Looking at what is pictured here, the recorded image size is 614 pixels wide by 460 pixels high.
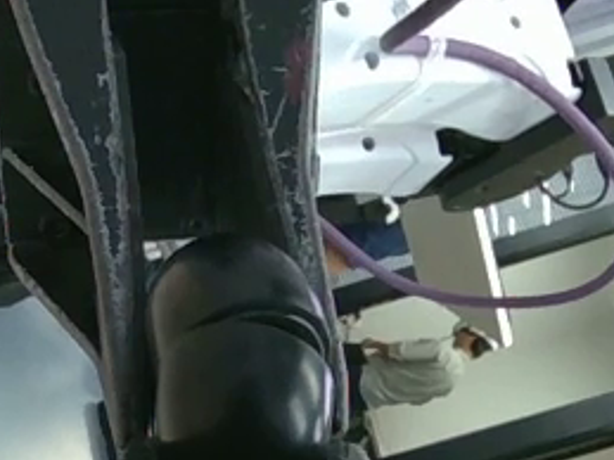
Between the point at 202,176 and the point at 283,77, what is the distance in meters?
0.040

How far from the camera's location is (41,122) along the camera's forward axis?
197 mm

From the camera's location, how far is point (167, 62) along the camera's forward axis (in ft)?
0.674

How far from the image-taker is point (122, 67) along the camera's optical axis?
178 millimetres

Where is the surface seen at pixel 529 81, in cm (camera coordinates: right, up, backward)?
(9.5, 6.3, -45.5)

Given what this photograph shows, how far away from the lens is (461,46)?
1.410ft

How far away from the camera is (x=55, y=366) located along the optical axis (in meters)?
0.834

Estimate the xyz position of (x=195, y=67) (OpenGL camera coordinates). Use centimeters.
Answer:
(-2.3, 3.2, -20.7)

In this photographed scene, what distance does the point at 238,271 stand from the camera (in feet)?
0.446

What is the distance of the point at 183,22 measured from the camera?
205 mm

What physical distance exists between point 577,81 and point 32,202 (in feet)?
1.130

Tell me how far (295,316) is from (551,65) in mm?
368

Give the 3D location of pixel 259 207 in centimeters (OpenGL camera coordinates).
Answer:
(-0.8, 0.3, -17.1)

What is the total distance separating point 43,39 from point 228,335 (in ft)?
0.228

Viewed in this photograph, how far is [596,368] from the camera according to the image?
183.30 inches

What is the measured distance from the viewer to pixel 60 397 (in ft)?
2.689
